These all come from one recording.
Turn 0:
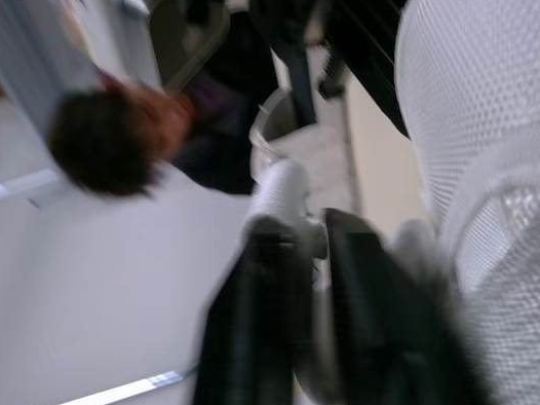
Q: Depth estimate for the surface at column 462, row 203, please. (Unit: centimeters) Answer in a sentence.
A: Measured from the camera, the surface at column 462, row 203 is 6.9 cm away.
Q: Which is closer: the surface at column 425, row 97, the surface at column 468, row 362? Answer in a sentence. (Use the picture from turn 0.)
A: Comparing the surface at column 425, row 97 and the surface at column 468, row 362, the smaller distance from the camera belongs to the surface at column 468, row 362.
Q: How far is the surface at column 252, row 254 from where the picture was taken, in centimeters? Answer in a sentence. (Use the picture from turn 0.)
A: Relative to the camera, the surface at column 252, row 254 sits at a depth of 7.5 cm.
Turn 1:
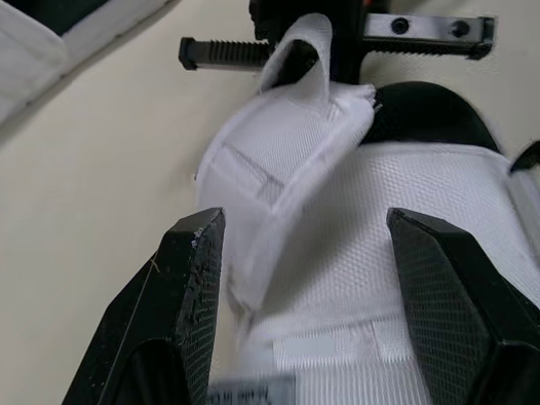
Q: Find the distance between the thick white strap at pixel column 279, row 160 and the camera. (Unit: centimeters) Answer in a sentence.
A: The thick white strap at pixel column 279, row 160 sits 11.3 cm from the camera.
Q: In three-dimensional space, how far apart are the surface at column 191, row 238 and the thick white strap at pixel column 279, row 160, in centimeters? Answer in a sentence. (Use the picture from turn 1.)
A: The surface at column 191, row 238 and the thick white strap at pixel column 279, row 160 sit about 4.3 cm from each other.
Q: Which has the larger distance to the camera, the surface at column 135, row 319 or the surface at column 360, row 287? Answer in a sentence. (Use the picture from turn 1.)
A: Between the surface at column 135, row 319 and the surface at column 360, row 287, the more distant from the lens is the surface at column 360, row 287.
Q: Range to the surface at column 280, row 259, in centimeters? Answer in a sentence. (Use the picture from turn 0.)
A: The picture puts the surface at column 280, row 259 at a depth of 7.6 cm.
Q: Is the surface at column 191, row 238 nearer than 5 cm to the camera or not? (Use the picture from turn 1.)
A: No.
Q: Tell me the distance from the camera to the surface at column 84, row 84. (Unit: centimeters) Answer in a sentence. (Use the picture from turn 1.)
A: The picture puts the surface at column 84, row 84 at a depth of 31.0 cm.
